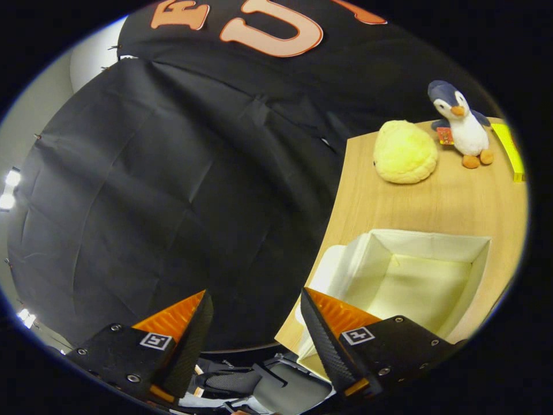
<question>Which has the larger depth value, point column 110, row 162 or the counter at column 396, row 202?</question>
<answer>I'd go with point column 110, row 162.</answer>
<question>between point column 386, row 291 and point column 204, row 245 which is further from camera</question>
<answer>Point column 204, row 245 lies farther out.</answer>
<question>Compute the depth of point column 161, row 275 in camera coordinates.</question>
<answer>I'd say 58.7 cm.</answer>
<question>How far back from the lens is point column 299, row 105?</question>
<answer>That's 75.9 cm.</answer>
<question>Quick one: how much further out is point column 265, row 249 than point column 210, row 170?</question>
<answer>12.2 cm farther.</answer>
